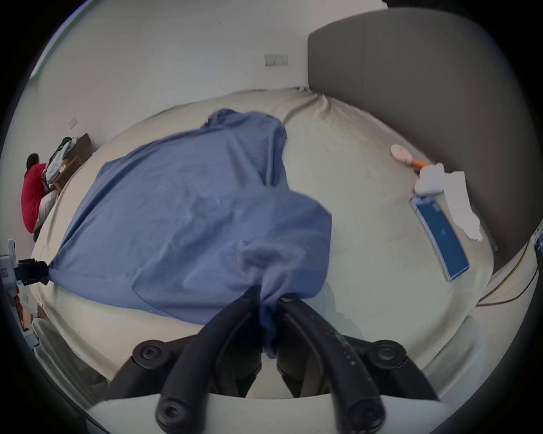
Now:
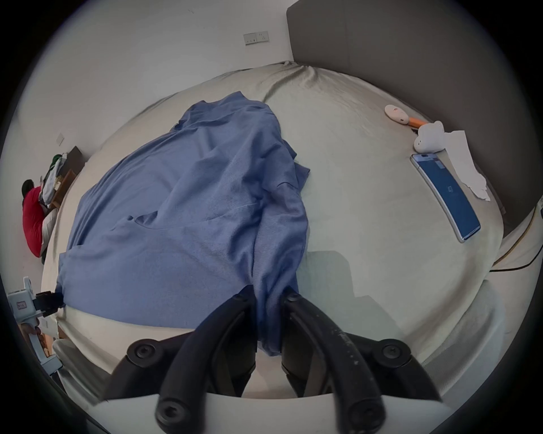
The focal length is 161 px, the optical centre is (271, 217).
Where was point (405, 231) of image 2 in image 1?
[397, 270]
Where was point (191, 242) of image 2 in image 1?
[196, 259]
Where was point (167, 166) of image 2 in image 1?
[178, 178]
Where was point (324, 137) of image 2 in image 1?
[332, 173]
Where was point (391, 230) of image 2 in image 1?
[384, 268]
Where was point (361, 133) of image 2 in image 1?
[366, 172]
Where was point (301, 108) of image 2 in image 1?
[313, 141]
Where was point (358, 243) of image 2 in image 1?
[353, 279]
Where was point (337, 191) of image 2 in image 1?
[339, 228]
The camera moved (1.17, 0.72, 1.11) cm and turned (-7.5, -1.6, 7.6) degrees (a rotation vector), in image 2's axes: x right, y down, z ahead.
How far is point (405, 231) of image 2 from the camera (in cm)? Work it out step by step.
In image 1: (397, 270)
Lens distortion: too large to triangulate
Depth by eye ≈ 12.6 cm
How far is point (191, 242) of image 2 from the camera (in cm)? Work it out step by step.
In image 1: (196, 259)
Lens distortion: too large to triangulate
Depth by eye ≈ 14.3 cm
